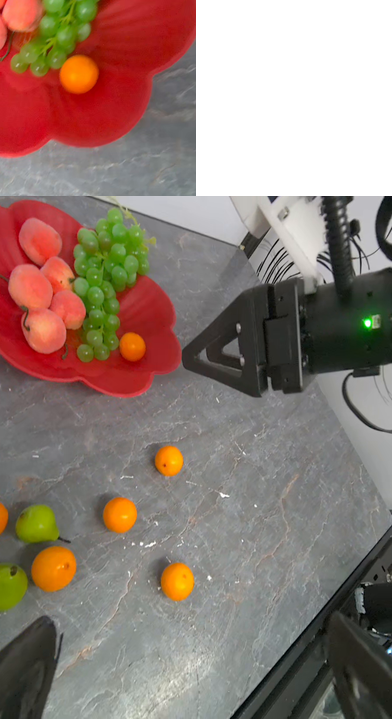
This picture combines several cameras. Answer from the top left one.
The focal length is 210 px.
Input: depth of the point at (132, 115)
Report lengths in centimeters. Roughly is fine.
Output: 18
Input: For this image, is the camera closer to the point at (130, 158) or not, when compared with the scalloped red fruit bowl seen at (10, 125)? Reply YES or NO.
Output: NO
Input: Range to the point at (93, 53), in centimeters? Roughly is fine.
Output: 23
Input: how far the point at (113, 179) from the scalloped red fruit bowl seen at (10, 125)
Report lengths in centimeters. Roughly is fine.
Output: 11
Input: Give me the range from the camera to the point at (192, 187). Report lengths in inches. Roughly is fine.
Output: 9
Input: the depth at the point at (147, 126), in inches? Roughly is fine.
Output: 9
